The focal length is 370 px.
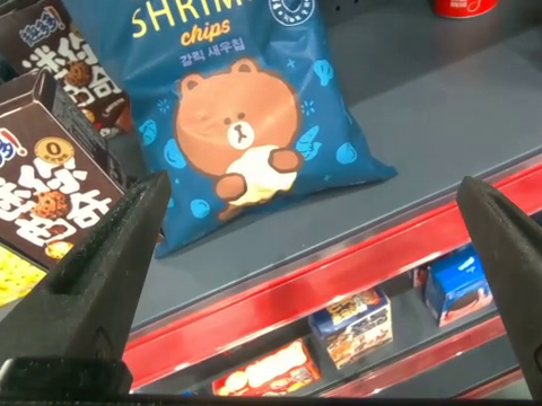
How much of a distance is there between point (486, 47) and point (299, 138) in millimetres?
256

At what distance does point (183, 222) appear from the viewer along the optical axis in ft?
0.918

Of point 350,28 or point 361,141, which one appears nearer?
point 361,141

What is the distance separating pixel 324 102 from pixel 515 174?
159 mm

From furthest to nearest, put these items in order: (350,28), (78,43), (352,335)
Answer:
1. (352,335)
2. (350,28)
3. (78,43)

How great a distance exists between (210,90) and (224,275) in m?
0.137

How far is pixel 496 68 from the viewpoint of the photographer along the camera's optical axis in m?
0.347

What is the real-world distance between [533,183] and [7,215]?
385mm

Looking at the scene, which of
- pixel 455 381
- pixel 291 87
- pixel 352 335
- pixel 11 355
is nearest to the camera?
pixel 11 355

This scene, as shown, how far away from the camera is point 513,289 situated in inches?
3.65

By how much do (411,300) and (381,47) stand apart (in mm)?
444

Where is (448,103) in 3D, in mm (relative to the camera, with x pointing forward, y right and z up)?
(336, 164, 92)

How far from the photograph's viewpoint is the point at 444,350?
2.021 feet

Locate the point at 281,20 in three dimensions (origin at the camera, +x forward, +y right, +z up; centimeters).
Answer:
(24.6, 0.8, 12.0)

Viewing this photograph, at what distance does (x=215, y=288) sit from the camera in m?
0.283

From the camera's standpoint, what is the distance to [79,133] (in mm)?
245

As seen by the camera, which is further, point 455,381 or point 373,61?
point 455,381

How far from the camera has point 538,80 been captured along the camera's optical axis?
0.325 meters

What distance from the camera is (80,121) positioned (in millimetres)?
255

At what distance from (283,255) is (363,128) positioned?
0.147 meters

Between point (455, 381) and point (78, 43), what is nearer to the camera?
point (78, 43)

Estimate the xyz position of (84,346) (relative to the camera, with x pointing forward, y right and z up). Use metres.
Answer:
(0.074, -0.037, -0.029)

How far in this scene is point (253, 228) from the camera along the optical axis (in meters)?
0.309
